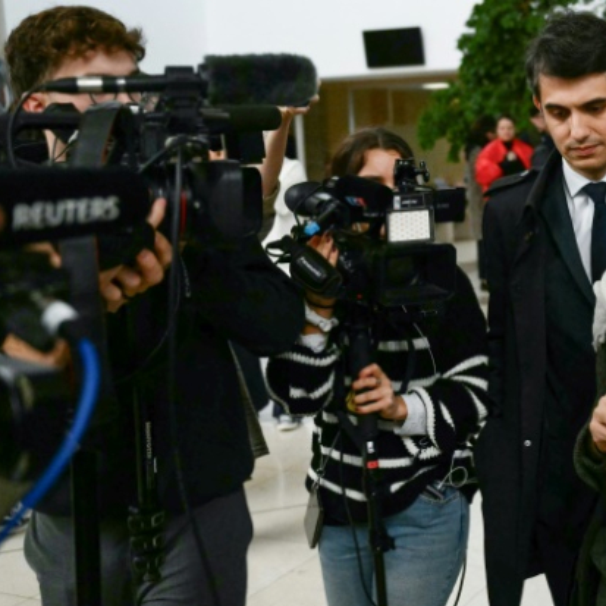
How far into the scene is the professional video camera @ (376,241), counting from the camera? Use a full sentence. By my estimate, the professional video camera @ (376,241) is 2.71 m from the camera.
